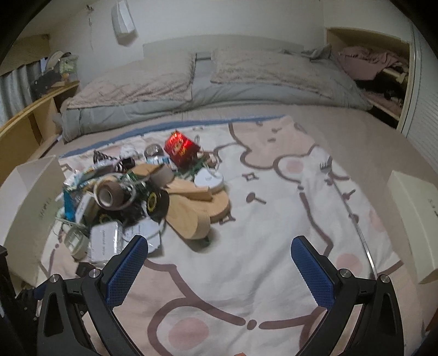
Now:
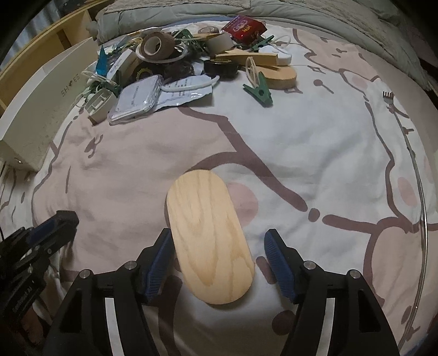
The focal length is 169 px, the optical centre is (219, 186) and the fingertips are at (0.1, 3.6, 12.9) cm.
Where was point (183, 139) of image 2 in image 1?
[148, 289]
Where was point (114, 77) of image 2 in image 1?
[81, 220]
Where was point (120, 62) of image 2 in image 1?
[84, 206]
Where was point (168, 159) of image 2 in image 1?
[142, 305]
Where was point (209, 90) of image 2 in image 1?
[158, 240]
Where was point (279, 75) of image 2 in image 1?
[212, 211]
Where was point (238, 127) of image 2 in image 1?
[183, 276]
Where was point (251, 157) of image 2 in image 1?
[196, 299]
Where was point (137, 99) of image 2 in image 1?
[106, 247]
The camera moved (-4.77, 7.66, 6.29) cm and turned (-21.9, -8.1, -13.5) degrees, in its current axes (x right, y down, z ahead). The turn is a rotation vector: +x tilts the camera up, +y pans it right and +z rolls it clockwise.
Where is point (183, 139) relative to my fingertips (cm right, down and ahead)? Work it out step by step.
Match in image 1: (148, 289)
Lens distortion: too large to triangulate
Depth ~ 14.7 cm
Right of the camera ~ -3.3 cm
Down from the camera ~ -4.3 cm
From the fingertips = (right, down, depth) - fingertips = (-3.3, -4.3, 14.7) - (0.1, 3.6, 12.9) = (-3.4, -7.9, 1.8) cm
Would closing now pinch that exact spot? no
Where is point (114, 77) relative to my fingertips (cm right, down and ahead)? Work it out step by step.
Match in image 1: (81, 220)
Lens distortion: too large to triangulate
Depth ~ 16.5 cm
Right of the camera ~ -15.0 cm
Down from the camera ~ -15.5 cm
From the fingertips = (right, down, depth) - fingertips = (-15.0, -15.5, 16.5) - (0.1, 3.6, 12.9) = (-15.1, -19.1, 3.6) cm
Would closing now pinch that exact spot? no
